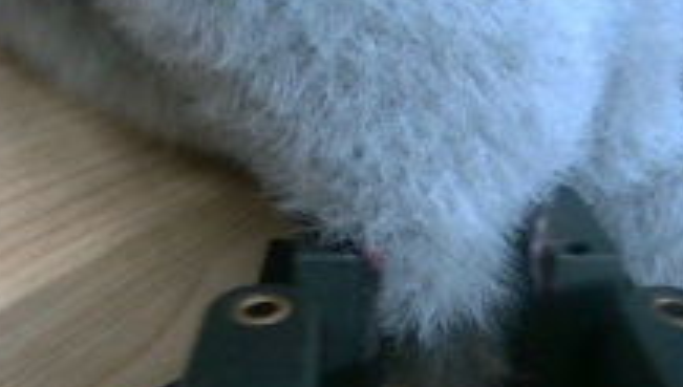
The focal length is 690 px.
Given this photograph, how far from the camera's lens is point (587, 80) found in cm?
8.7

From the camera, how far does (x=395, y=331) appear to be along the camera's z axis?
0.09m

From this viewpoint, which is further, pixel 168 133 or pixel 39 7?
pixel 168 133

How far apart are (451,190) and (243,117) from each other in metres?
0.03

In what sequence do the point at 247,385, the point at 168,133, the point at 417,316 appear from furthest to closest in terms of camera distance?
1. the point at 168,133
2. the point at 417,316
3. the point at 247,385

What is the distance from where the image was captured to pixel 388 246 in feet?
0.27

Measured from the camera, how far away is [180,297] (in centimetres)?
10.5

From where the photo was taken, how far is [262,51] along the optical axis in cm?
7.8

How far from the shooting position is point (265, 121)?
8.1 centimetres

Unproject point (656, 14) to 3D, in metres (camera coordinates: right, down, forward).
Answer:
(0.044, -0.025, 0.092)

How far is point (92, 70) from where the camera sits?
0.322 ft

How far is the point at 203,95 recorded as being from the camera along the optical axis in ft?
0.27

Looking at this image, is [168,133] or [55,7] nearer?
[55,7]

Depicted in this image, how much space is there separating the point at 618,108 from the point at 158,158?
0.230 ft

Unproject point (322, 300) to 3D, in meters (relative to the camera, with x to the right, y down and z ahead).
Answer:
(-0.002, 0.012, 0.080)

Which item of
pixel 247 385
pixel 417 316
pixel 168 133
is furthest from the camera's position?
pixel 168 133

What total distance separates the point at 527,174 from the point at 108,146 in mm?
64

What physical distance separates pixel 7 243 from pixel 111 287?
1.5cm

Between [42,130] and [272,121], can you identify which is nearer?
[272,121]

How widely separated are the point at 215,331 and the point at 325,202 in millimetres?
22

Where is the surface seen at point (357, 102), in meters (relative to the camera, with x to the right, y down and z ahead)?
(0.002, -0.011, 0.079)

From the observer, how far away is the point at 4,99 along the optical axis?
103 millimetres
